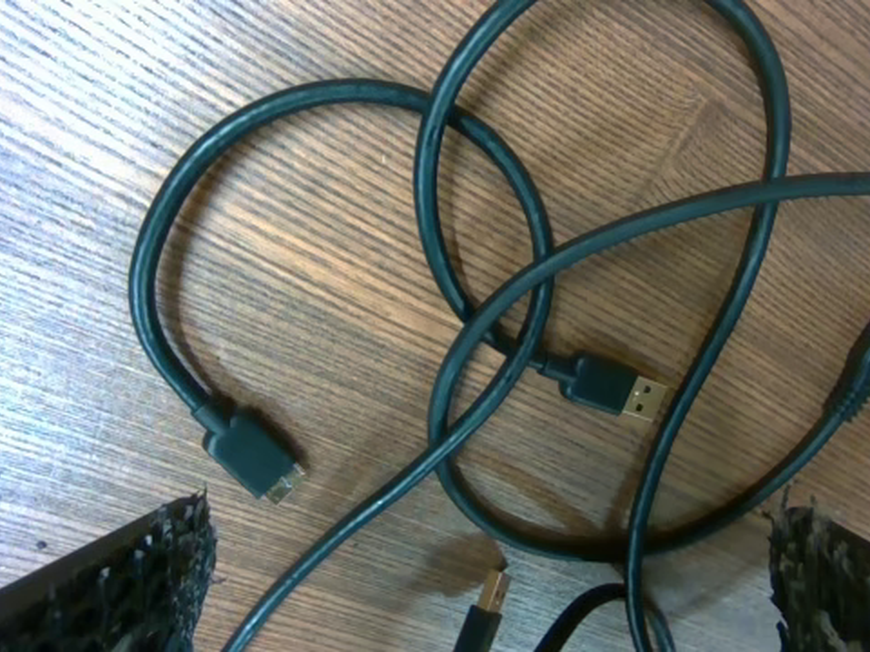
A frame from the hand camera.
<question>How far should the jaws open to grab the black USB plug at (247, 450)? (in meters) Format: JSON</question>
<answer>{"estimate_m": 0.015}</answer>
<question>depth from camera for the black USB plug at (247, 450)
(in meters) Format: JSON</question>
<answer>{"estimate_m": 0.155}</answer>
